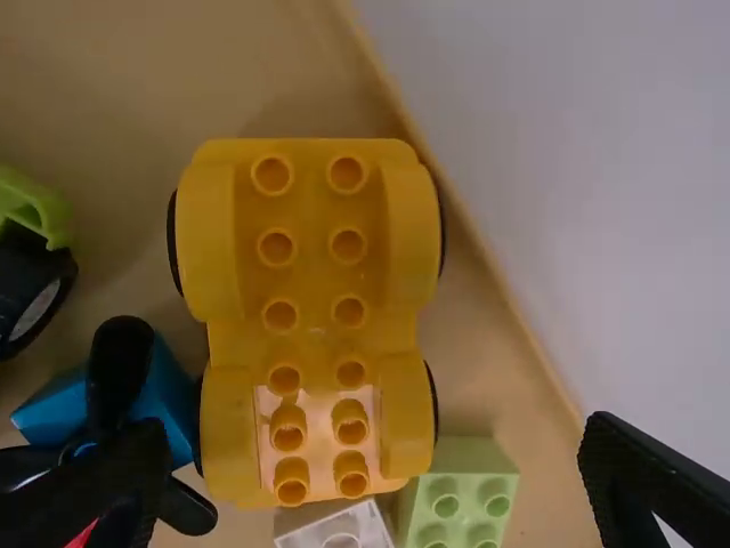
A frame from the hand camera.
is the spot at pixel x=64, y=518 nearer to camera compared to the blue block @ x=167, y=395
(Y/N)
Y.

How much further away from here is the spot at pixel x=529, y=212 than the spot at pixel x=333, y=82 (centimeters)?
2.4

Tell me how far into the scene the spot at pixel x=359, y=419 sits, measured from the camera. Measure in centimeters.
11.2

